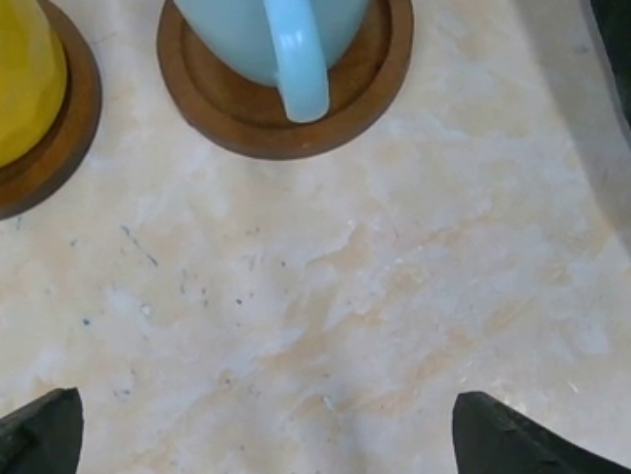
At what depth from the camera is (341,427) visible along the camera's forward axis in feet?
0.859

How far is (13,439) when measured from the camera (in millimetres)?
106

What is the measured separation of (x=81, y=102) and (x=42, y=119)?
2.1 cm

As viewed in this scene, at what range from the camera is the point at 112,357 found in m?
0.276

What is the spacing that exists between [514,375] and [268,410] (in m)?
0.097

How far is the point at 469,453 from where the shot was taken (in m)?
0.135

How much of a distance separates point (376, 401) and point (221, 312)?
7.2 cm

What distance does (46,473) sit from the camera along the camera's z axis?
0.394 feet

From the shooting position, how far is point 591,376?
0.261 meters

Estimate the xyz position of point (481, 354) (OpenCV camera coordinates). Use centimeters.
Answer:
(6.4, 4.6, 26.6)

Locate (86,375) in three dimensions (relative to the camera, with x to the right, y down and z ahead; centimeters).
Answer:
(-9.5, 5.7, 27.5)

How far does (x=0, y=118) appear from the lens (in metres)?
0.260

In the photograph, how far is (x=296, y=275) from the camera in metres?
0.280

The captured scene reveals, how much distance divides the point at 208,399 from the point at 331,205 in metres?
0.094

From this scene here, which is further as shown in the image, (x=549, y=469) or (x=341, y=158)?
(x=341, y=158)

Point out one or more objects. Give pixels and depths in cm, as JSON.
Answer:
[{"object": "blue handle", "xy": [294, 37], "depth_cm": 19.2}]

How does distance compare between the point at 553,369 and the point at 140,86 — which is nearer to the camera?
the point at 553,369
